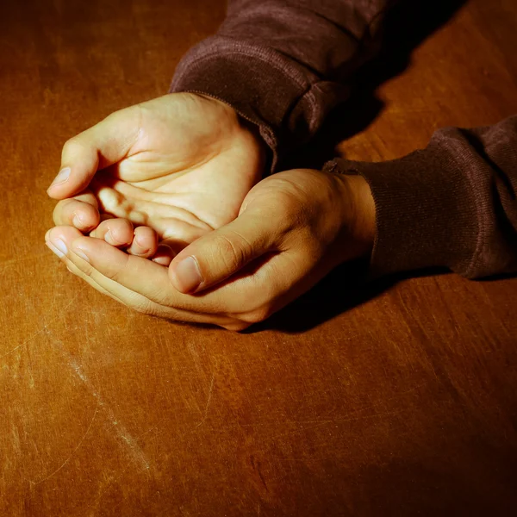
Roughly how long would you say the ribbed cuff at column 259, row 89 is (centimeters)?
=> 8.8 cm
At what distance from the camera does the ribbed cuff at column 259, row 89 appear (centimeters)?
=> 43.3 cm
